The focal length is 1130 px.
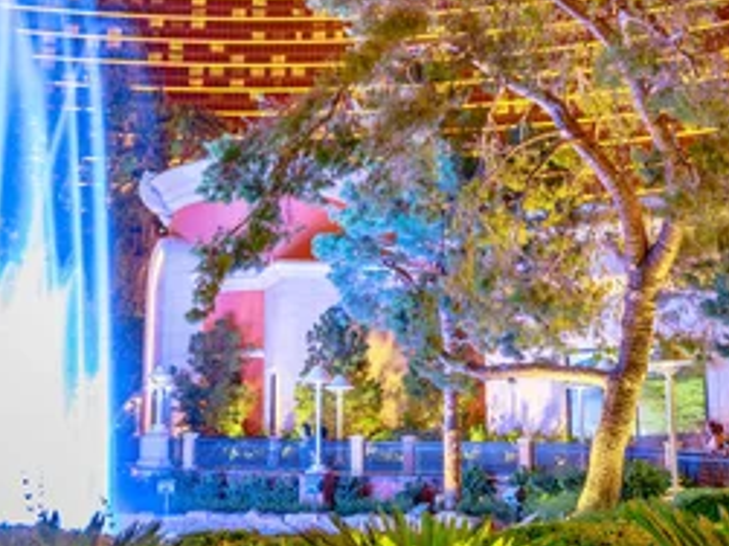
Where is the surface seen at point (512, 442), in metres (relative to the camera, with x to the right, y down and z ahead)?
(3.57, 4.02, 27.30)

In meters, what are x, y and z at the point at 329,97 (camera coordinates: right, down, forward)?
(-0.43, -2.22, 14.21)

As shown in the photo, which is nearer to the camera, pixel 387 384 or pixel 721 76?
pixel 721 76

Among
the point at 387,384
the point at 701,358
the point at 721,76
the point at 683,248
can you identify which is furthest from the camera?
the point at 387,384

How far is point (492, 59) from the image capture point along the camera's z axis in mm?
14137

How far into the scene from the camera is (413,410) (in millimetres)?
32181

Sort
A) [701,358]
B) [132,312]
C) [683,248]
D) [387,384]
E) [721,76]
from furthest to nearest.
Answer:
[132,312]
[387,384]
[701,358]
[683,248]
[721,76]

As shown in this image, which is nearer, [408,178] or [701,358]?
[408,178]

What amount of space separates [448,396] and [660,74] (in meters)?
9.91

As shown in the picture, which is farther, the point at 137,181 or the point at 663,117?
the point at 137,181

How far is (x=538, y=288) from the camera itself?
15563mm

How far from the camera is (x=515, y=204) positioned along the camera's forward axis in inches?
632

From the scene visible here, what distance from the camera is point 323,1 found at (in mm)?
14234

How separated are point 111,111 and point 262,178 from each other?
35172 millimetres

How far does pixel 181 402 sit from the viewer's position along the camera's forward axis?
33.2 m

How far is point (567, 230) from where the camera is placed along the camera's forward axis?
54.8 feet

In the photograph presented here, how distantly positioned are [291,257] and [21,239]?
1274 cm

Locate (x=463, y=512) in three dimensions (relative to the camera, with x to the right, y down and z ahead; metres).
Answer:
(1.84, 4.34, 21.12)

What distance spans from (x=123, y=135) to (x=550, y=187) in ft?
108

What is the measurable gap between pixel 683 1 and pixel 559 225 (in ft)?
13.2

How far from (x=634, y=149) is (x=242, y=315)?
20.3m

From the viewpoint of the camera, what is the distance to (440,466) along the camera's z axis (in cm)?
2668

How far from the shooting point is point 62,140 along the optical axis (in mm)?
51194
